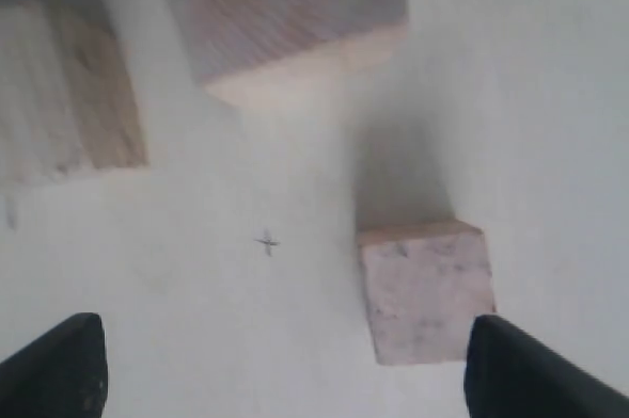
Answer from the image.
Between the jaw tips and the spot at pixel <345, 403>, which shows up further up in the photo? In the photo, the jaw tips appear further up.
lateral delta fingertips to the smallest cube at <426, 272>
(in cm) Seen from the wrist camera, the smallest cube at <426, 272> is offset from the fingertips by 4.2 centimetres to the right.
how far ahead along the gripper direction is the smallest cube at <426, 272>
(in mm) Along the tool axis, the smallest cube at <426, 272> sits beyond the tool tip by 44 millimetres.
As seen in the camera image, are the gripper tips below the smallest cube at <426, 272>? Yes.
